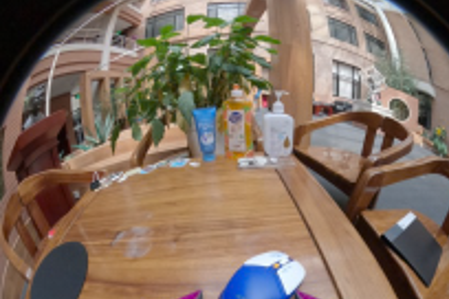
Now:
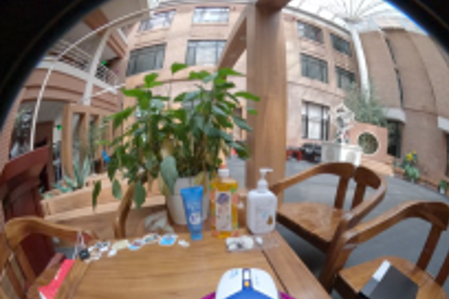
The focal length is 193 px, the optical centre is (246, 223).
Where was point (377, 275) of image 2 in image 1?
[401, 224]
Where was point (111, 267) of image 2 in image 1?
[118, 189]
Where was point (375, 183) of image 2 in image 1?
[402, 136]
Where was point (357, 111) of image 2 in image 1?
[388, 77]
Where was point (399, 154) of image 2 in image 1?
[429, 127]
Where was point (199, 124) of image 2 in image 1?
[217, 61]
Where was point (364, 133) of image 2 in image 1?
[395, 98]
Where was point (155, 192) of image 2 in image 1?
[177, 135]
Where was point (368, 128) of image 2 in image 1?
[399, 95]
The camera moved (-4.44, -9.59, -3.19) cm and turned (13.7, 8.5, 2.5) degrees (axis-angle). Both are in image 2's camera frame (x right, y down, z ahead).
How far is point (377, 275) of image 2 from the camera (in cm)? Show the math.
Match in image 1: (401, 224)
Lens distortion: too large to triangulate
Depth ≈ 60.4 cm
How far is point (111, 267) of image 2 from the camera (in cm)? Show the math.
Match in image 1: (118, 189)
Lens distortion: too large to triangulate
Depth ≈ 41.9 cm
